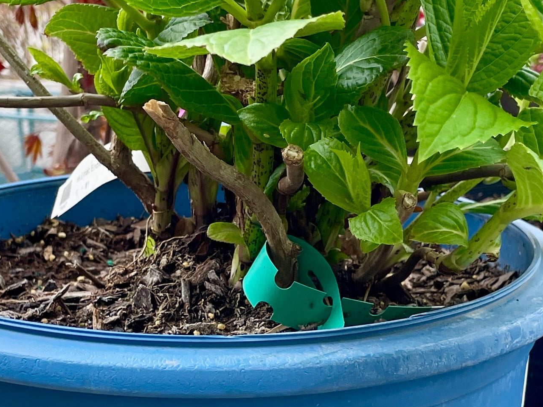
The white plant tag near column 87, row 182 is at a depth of 74.1 cm.
